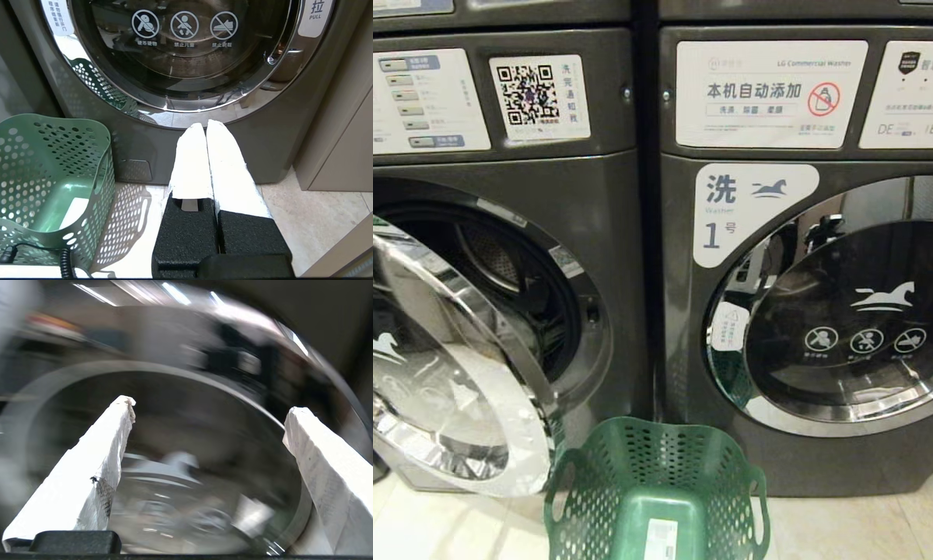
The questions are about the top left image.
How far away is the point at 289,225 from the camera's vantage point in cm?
79.5

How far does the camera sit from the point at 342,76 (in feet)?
2.00

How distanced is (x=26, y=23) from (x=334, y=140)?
0.77m

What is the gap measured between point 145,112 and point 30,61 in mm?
295

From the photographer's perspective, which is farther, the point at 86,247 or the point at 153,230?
the point at 153,230

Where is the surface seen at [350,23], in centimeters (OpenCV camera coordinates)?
(30.7, -21.9, 48.4)

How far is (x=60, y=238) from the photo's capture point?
538 millimetres

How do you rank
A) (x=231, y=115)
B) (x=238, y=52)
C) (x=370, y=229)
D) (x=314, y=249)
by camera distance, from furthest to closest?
(x=314, y=249) > (x=231, y=115) > (x=238, y=52) > (x=370, y=229)

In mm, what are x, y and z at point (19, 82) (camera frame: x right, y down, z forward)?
(-403, -138, 620)

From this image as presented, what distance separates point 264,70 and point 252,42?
65 millimetres

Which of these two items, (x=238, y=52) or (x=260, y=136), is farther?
(x=260, y=136)

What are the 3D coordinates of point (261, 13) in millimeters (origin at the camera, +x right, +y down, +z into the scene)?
(138, -231, 473)

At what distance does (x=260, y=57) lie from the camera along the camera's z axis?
53.0cm

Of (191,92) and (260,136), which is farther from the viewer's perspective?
(260,136)

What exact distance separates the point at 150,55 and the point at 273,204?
2.004 ft

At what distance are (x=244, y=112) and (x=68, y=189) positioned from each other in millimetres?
634

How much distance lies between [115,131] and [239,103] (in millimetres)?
335

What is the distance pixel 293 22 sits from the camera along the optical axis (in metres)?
0.47

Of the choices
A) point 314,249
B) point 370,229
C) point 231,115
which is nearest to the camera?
point 370,229

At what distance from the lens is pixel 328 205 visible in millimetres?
844

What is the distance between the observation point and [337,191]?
87.3 cm

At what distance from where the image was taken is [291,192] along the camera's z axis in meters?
0.87

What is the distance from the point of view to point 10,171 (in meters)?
0.70
